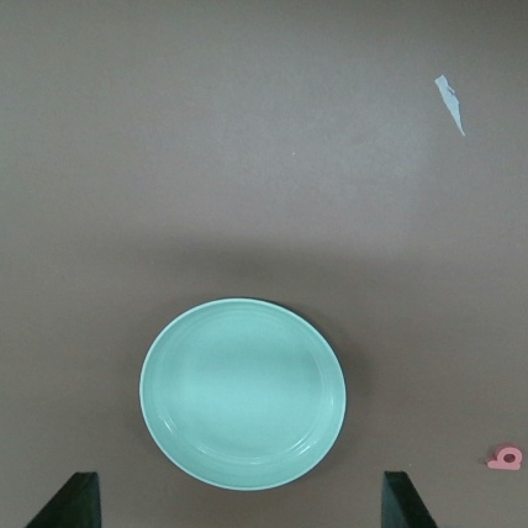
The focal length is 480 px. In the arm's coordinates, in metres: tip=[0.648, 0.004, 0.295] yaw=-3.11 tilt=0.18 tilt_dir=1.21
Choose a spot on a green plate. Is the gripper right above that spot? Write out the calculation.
Green plate: at (241, 392)
Going straight down, the gripper lands at: (282, 287)
Gap right in the image ≈ -0.042 m
Gap up in the image ≈ -0.107 m
Image right, in the arm's axes = (cos(yaw), sin(yaw)) = (cos(-3.11), sin(-3.11)) = (-1.000, -0.032)
Image up, in the arm's axes = (-sin(yaw), cos(yaw)) = (0.032, -1.000)
Move = gap right × image right + gap up × image up = -0.042 × (-1.000, -0.032) + (-0.107) × (0.032, -1.000) = (0.039, 0.108) m
Target = tip + move = (0.648, 0.004) + (0.039, 0.108) = (0.687, 0.112) m
Length of the move = √(0.039² + 0.108²) = 0.115 m
Lined up (within 0.02 m)? 0.115 ≥ 0.02, so no
